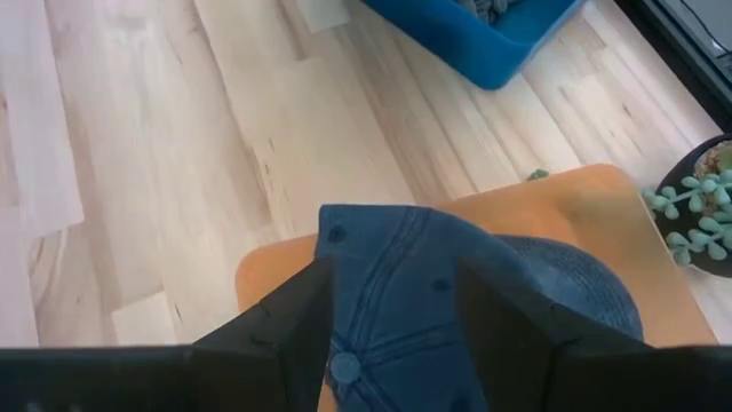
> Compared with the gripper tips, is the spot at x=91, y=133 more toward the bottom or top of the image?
Top
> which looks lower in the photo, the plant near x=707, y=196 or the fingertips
The fingertips
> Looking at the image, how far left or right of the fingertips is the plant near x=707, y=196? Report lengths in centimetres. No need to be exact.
Right by 20 centimetres
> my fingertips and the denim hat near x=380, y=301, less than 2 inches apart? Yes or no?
No
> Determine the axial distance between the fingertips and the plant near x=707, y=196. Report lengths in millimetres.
121 millimetres
